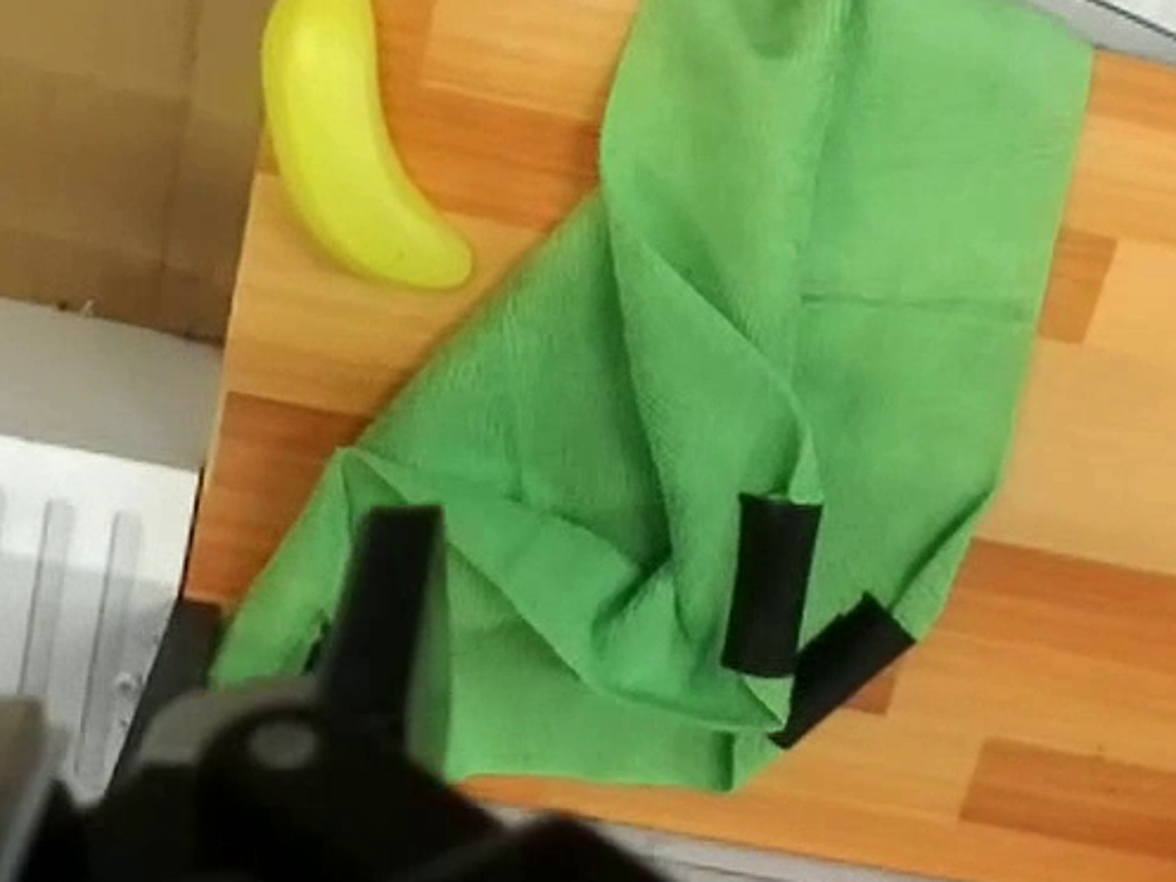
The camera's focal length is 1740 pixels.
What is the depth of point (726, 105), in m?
0.401
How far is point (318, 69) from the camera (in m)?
0.381
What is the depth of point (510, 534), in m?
0.418
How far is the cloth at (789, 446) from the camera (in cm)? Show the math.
Physical size ~ 13.9 cm
Endpoints: (514, 277), (964, 555)
Apparent size = sqrt((964 - 514)**2 + (555 - 277)**2) = 529 px
Depth = focal length * physical size / apparent size = 1740 * 13.9 / 529 = 45.7 cm
